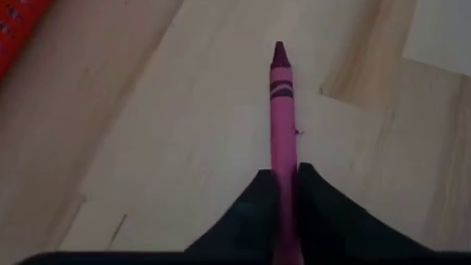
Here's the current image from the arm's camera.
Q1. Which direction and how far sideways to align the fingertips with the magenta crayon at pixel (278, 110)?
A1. Left 0.1 inches

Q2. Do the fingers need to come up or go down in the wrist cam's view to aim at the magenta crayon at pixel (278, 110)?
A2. Up

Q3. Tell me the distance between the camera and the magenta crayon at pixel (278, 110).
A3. About 4.0 inches

